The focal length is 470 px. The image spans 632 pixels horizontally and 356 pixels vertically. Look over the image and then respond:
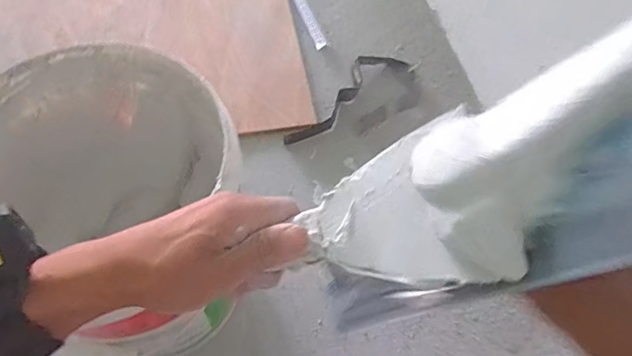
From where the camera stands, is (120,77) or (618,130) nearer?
(618,130)

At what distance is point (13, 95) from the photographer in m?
0.53

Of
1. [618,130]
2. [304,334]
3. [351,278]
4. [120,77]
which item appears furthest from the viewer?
[304,334]

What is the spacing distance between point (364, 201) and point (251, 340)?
52.5 centimetres

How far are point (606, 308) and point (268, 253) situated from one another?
0.582 ft

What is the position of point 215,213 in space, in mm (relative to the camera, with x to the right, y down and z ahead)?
(-59, 21, 274)

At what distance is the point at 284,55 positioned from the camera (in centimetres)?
102.0

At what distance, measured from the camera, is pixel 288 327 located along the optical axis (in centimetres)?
73.8

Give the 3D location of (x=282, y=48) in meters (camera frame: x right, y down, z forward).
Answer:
(-0.073, -0.284, 1.026)

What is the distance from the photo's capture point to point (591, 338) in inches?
9.79

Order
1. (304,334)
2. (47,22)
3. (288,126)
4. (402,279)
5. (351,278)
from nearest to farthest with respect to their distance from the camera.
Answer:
(402,279) < (351,278) < (304,334) < (288,126) < (47,22)

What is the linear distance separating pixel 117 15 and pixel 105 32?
6.1cm

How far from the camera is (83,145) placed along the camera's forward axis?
624mm

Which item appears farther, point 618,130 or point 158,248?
point 158,248

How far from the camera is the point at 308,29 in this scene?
1058 mm

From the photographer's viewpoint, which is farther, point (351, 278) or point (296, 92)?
point (296, 92)

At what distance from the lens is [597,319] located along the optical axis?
247 millimetres

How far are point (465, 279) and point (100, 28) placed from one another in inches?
40.12

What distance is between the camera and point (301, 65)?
3.300 feet

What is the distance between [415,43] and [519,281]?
919mm

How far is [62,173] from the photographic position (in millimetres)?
627

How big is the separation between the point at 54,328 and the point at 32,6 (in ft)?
3.60

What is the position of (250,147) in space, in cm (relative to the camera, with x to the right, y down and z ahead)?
(-12.8, -6.0, 90.9)
